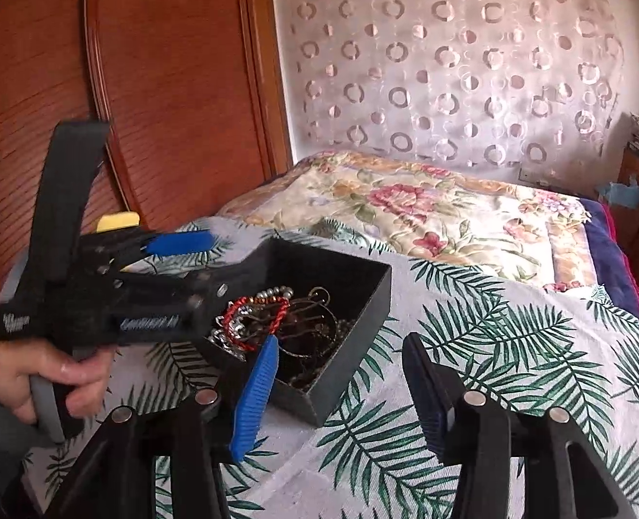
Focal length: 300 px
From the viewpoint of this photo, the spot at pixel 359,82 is 70.1 inches away.
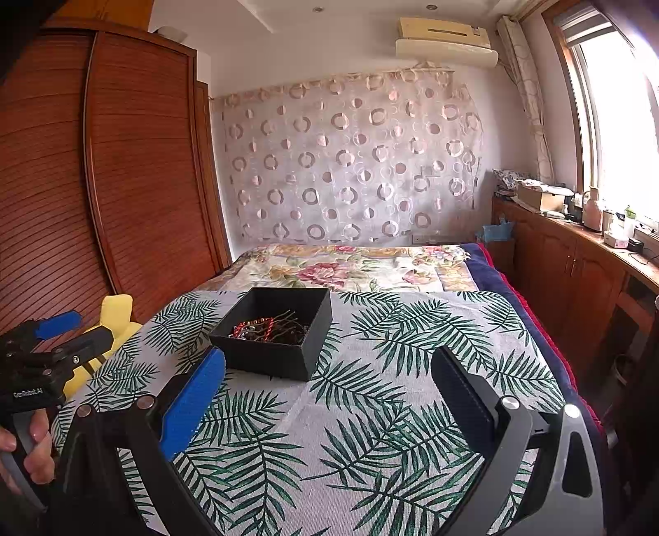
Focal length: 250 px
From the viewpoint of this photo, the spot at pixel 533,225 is 48.1 inches away.
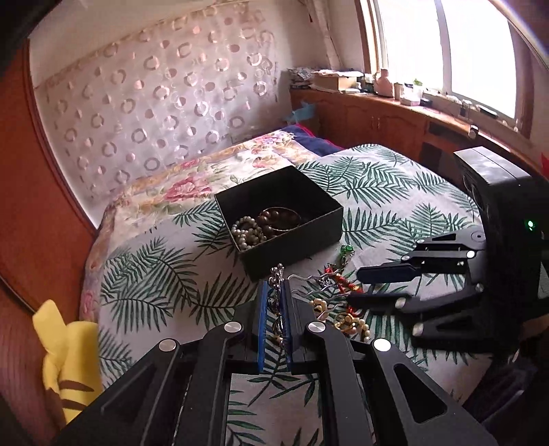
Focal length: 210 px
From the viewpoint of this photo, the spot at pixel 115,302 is 9.6 inches away.
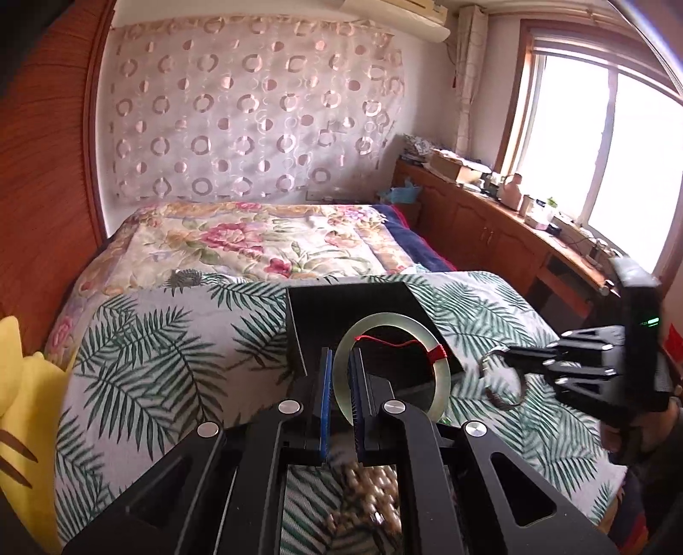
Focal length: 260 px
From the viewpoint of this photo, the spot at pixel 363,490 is 5.7 inches away.
